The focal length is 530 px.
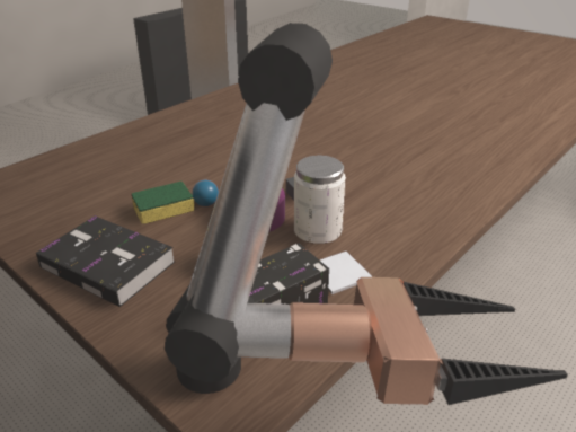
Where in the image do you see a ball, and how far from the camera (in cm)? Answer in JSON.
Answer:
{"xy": [205, 193], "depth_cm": 97.4}

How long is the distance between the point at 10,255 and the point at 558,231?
193.3 centimetres

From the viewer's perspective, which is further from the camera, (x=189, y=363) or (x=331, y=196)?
(x=331, y=196)

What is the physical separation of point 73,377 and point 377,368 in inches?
50.44

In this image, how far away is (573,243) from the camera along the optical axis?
2027mm

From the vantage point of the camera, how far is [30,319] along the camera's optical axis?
1683 millimetres

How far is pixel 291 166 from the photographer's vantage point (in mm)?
1140

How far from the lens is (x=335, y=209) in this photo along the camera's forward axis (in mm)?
873

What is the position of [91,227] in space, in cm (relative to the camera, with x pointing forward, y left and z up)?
(89.7, 33.4, -1.9)

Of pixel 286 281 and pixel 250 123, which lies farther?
pixel 286 281

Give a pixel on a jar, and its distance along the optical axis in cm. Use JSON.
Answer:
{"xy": [319, 199], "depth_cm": 85.2}

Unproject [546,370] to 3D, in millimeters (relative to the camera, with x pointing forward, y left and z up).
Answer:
(470, -223, -133)

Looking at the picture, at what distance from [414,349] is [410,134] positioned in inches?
35.26

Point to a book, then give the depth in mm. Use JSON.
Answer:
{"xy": [106, 259], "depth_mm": 823}

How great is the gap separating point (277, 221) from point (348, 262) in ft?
0.510

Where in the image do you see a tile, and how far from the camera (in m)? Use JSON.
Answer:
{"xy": [343, 272], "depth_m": 0.837}

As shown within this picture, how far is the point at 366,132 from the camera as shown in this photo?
50.47 inches

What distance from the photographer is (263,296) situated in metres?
0.693

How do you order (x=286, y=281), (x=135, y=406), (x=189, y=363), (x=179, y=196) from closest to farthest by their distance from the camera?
1. (x=189, y=363)
2. (x=286, y=281)
3. (x=179, y=196)
4. (x=135, y=406)

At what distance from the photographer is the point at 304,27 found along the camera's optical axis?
17.37 inches

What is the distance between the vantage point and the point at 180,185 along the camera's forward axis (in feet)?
3.304
